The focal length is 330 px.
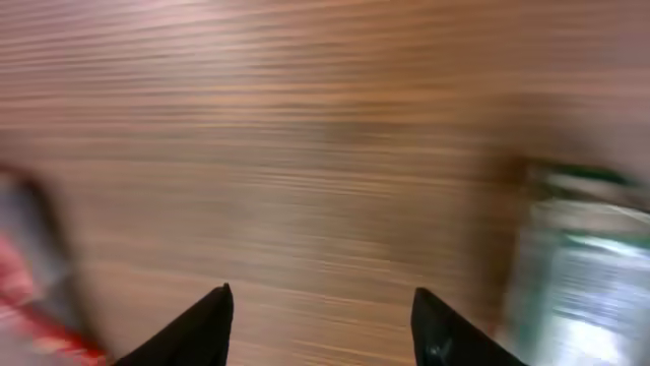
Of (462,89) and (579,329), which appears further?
(579,329)

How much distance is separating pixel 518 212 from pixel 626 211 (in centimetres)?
3.1

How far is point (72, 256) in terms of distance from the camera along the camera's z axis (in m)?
0.195

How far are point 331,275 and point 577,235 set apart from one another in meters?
0.094

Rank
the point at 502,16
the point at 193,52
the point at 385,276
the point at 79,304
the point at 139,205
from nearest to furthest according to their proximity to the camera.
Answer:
the point at 502,16 < the point at 193,52 < the point at 385,276 < the point at 139,205 < the point at 79,304

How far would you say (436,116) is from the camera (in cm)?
10.8

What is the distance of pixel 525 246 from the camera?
4.68 inches

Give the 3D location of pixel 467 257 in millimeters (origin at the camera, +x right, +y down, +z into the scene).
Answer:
(57, 29, 127)

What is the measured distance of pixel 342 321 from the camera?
6.30 inches

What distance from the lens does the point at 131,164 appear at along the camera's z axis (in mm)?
151

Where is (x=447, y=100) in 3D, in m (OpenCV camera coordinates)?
(0.040, -0.026, 0.105)

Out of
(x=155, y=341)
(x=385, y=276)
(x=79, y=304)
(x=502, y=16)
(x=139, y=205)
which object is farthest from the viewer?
(x=79, y=304)

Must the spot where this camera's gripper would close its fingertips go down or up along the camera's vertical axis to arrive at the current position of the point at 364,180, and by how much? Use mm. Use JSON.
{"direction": "up", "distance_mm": 36}

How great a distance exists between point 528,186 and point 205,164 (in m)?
0.123

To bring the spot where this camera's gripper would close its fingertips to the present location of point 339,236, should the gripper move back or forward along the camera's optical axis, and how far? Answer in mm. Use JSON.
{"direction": "forward", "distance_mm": 43}

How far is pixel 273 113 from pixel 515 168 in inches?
3.36

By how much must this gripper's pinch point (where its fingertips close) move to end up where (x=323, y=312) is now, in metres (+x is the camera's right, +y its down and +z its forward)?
(0.001, 0.029, 0.066)

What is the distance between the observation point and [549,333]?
133 millimetres

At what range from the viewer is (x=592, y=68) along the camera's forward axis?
91 mm

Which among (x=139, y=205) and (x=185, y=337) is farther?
(x=139, y=205)

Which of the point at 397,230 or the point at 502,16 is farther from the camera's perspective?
the point at 397,230

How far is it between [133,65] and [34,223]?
0.125 metres

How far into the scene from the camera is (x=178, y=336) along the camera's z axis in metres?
0.064

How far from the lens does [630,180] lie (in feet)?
0.331

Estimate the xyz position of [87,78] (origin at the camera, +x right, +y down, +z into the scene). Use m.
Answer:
(-0.098, -0.043, 0.136)

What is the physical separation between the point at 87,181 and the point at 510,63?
0.188 m

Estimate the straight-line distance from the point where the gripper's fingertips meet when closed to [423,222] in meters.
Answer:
0.053
